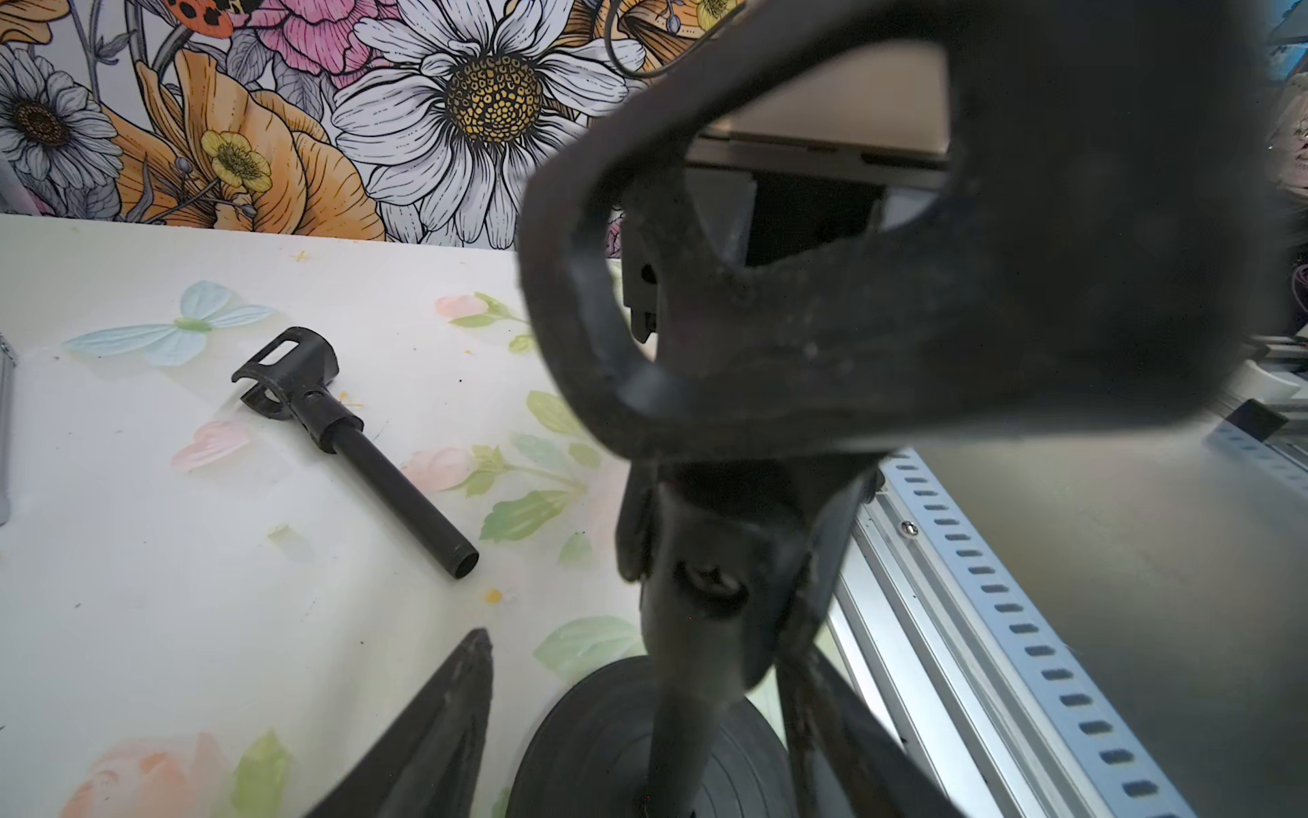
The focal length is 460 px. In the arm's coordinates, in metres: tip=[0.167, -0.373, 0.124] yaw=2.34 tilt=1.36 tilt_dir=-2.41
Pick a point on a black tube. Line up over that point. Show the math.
Black tube: pixel (355, 438)
Spot straight below the gripper: (641, 655)
Error right in the image: about -0.151 m
Error up in the image: about 0.152 m
Image right, in the arm's axes = (cos(yaw), sin(yaw)) = (cos(2.34), sin(2.34)) = (-0.696, 0.718)
Image up, in the arm's axes = (-sin(yaw), cos(yaw)) = (-0.718, -0.696)
Move = error right * image right + error up * image up = -0.151 * (-0.696, 0.718) + 0.152 * (-0.718, -0.696) = (-0.004, -0.214) m
Target = tip + move = (0.167, -0.373) + (-0.004, -0.214) = (0.163, -0.587) m
Distance to move = sqrt((-0.004)^2 + (-0.214)^2) = 0.214 m
Lined up before moving (within 0.02 m)? 0.214 >= 0.02, so no
